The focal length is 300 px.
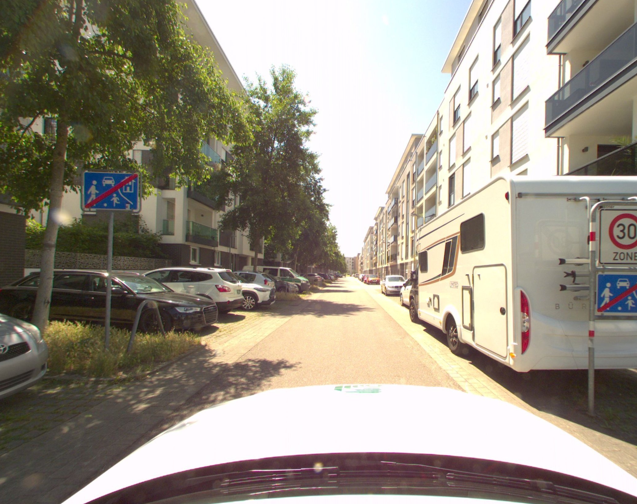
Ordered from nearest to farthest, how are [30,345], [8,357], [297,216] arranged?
[8,357], [30,345], [297,216]

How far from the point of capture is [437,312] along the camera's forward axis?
613cm

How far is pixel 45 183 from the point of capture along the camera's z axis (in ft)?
21.2

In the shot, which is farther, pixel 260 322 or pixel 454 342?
pixel 260 322

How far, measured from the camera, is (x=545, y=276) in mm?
3394

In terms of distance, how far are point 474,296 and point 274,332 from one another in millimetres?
5028

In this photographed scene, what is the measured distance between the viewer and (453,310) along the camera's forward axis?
516 cm

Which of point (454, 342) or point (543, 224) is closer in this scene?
point (543, 224)

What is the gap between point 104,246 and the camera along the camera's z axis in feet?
48.3

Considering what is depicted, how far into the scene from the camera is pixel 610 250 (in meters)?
2.85

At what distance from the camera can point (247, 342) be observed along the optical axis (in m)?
6.77

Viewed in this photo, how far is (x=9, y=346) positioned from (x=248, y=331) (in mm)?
4928

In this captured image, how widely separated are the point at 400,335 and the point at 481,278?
330 cm

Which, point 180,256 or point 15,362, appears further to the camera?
point 180,256

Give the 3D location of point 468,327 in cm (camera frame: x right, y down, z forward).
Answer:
(244, 121, 449)

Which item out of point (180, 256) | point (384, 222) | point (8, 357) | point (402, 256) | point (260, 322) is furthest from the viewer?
point (384, 222)

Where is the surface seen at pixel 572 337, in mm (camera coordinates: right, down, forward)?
(3066, 1010, 3179)

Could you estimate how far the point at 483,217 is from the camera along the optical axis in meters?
4.05

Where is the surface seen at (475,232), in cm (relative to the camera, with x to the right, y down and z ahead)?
(245, -30, 439)

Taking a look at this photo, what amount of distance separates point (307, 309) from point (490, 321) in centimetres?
949

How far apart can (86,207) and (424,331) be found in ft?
24.1

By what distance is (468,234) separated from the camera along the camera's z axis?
4.66m

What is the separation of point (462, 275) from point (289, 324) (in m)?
5.42
